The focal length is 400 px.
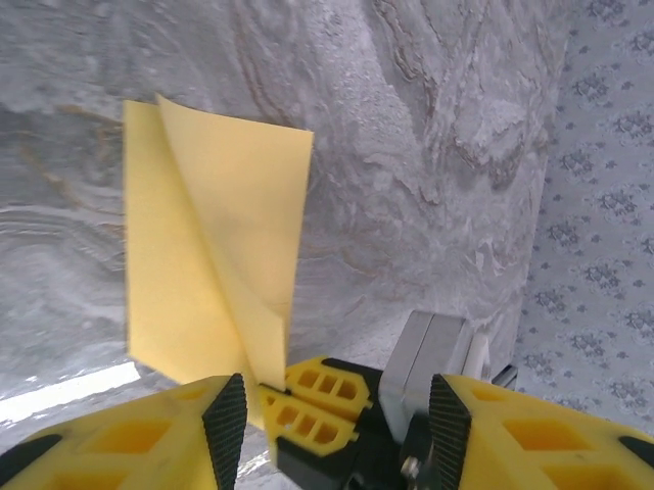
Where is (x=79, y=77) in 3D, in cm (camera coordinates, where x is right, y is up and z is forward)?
(-8.8, 5.9, 13.8)

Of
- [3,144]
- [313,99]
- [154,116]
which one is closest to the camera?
[3,144]

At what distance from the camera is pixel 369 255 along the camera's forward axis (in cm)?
29.4

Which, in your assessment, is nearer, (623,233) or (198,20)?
(198,20)

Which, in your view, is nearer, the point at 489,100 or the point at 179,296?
the point at 179,296

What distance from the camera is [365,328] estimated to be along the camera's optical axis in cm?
30.7

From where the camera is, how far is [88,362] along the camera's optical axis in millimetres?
158

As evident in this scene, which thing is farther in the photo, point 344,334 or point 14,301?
point 344,334

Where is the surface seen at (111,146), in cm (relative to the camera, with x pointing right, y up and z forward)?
(-8.3, 3.7, 15.0)

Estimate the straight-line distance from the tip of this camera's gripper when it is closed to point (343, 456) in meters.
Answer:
0.102

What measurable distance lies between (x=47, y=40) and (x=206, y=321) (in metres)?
0.128

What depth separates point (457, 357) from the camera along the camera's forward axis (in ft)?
0.463

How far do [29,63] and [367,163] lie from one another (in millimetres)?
189

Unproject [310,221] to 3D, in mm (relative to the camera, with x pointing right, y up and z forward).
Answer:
(-13, 15, 239)

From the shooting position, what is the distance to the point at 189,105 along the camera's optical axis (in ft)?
0.558

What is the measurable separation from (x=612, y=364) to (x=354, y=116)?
2.055ft

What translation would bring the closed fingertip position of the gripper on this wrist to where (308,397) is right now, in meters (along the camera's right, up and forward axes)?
(-0.014, -0.043, 0.112)

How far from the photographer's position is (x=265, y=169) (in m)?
0.205

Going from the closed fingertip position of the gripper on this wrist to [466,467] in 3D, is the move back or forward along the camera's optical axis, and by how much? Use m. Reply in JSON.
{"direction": "back", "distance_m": 0.023}

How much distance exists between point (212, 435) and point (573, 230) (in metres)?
0.711

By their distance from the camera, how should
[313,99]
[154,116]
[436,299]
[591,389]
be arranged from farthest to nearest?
[591,389] > [436,299] > [313,99] > [154,116]

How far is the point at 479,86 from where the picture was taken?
38.5cm

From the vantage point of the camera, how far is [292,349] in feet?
0.817

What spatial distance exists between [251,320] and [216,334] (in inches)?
0.76

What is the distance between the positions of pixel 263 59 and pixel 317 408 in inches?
6.81

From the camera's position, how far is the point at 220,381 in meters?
0.084

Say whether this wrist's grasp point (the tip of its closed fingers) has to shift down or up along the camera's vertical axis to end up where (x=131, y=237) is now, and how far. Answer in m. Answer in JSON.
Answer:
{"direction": "up", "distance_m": 0.038}
